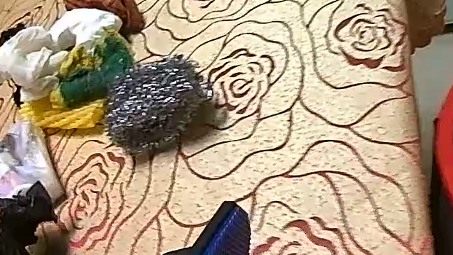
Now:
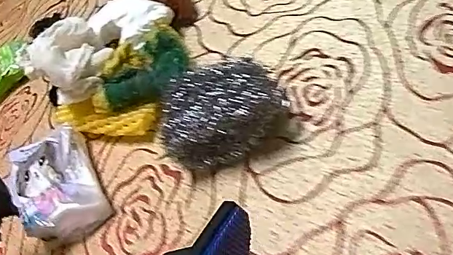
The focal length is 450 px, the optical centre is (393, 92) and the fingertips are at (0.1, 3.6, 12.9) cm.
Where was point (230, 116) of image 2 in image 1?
[160, 103]
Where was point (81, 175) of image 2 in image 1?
[37, 161]
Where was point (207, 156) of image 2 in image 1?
[144, 140]
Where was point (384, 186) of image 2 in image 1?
[293, 163]
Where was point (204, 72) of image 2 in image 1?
[142, 68]
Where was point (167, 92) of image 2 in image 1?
[112, 88]
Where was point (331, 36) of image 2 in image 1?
[258, 37]
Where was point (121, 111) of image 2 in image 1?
[74, 106]
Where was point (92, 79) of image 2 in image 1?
[50, 78]
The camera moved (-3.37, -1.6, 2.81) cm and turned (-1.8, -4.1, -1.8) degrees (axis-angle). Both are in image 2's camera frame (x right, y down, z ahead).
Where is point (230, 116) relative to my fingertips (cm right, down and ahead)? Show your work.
Same point in image 1: (160, 103)
Lens distortion: significant, but it mostly cancels in the depth
With the camera's turn undone = (160, 103) rotated by (1.8, 4.1, 1.8) degrees = (199, 82)
Shift in y = 82 - 116 = -34 px
Pixels from centre = 82 - 92 = -10 px
Depth = (focal length × move down - pixels from centre × move ahead) / shift = (450 × (-1.6) - (-10) × 2.81) / (-34) = (-720 - (-28.1)) / (-34) = -691.9 / (-34) = 20.3 cm
Right of the camera ≈ -7.7 cm
Down from the camera ≈ 1.1 cm
Offset = (right, down, depth) - fingertips = (-7.7, 1.1, 20.3) - (0.1, 3.6, 12.9) = (-7.8, -2.5, 7.4) cm
Between the fingers? no
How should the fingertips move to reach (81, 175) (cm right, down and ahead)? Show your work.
Same point in image 1: (37, 161)
Lens distortion: significant, but it mostly cancels in the depth
With the camera's turn undone = (37, 161) rotated by (1.8, 4.1, 1.8) degrees = (86, 133)
Shift in y = 133 - 175 = -42 px
Pixels from centre = 133 - 92 = 41 px
Depth = (focal length × move down - pixels from centre × move ahead) / shift = (450 × (-1.6) - 41 × 2.81) / (-42) = (-720 - 115.21) / (-42) = -835.21 / (-42) = 19.9 cm
Right of the camera ≈ -17.0 cm
Down from the camera ≈ 4.5 cm
Offset = (right, down, depth) - fingertips = (-17.0, 4.5, 19.9) - (0.1, 3.6, 12.9) = (-17.1, 0.9, 7.0) cm
Between the fingers? no
